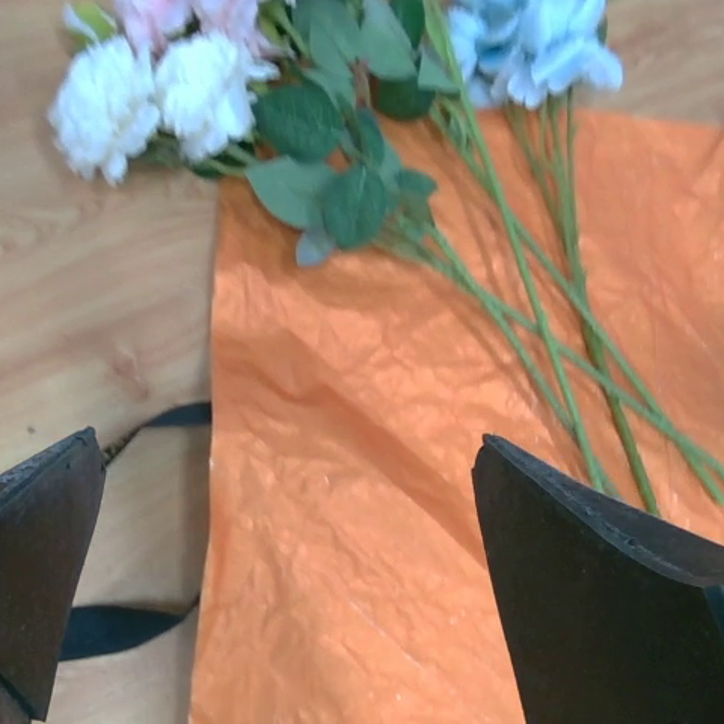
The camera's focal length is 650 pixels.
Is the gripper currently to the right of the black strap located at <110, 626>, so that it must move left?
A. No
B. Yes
B
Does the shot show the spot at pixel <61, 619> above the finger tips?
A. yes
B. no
B
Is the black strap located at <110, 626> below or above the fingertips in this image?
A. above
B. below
B
